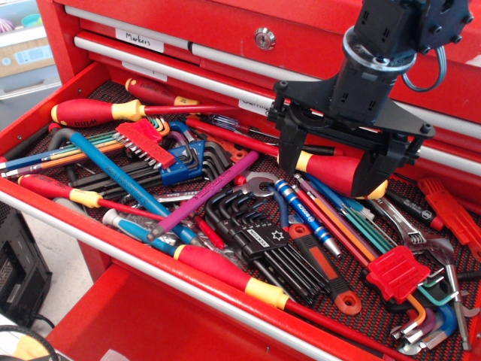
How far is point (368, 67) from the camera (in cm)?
23.6
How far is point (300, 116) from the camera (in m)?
0.290
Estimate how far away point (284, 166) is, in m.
0.319
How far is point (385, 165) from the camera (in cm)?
29.0
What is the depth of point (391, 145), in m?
0.285
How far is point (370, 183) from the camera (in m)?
0.306
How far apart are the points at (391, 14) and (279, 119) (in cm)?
10.1
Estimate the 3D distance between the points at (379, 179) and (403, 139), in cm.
3.1
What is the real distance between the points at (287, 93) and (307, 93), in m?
0.013
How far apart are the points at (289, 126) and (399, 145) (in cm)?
6.9
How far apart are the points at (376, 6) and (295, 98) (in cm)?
7.2
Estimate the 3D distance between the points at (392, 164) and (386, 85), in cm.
5.8
